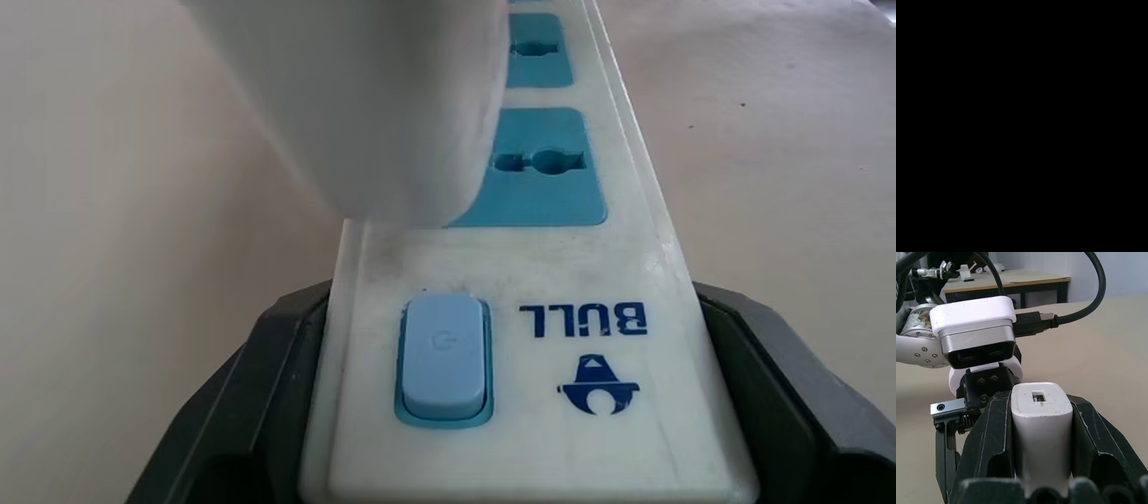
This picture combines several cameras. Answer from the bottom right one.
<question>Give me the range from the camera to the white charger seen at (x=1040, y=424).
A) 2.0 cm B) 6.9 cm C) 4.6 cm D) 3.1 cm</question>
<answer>B</answer>
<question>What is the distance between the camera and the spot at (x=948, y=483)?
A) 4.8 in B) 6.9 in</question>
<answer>A</answer>
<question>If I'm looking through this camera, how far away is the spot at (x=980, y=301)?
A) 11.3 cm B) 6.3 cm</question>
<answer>A</answer>
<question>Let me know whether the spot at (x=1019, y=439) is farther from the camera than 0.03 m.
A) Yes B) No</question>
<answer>A</answer>
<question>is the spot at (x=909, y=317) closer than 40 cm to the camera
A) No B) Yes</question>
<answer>B</answer>
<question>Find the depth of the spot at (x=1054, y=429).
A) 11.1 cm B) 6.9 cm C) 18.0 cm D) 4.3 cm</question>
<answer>B</answer>
